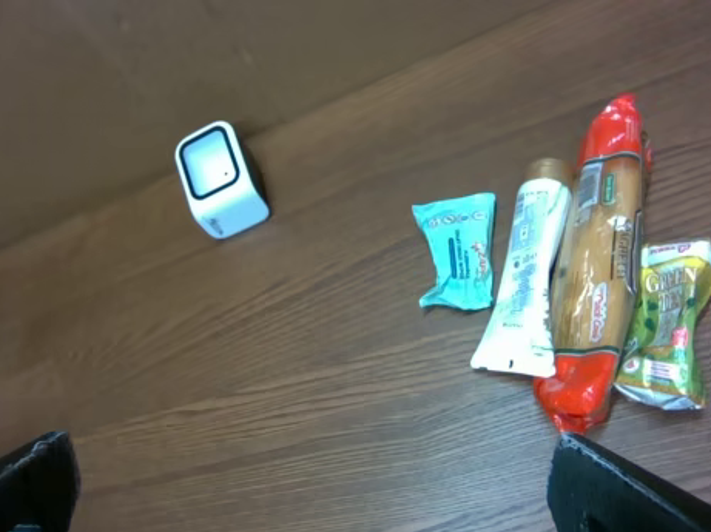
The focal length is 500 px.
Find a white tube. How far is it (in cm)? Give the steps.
Location: (515, 349)
Edges: (512, 372), (535, 179)
Size in pixels = √((535 − 512)² + (372 − 179)²) = 194 px
True size ≈ 18.3 cm
Depth = focal length × true size ÷ size in pixels = 500 × 18.3 ÷ 194 = 47.2 cm
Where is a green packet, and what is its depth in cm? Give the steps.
Location: (659, 377)
Edges: (658, 405), (681, 242)
Size in pixels = √((681 − 658)² + (405 − 242)²) = 165 px
True size ≈ 13.0 cm
Depth = focal length × true size ÷ size in pixels = 500 × 13.0 ÷ 165 = 39.4 cm
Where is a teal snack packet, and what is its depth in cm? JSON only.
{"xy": [457, 218], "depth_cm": 51.8}
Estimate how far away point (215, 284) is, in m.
0.649
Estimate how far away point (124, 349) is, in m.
0.669
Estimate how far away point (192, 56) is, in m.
0.625
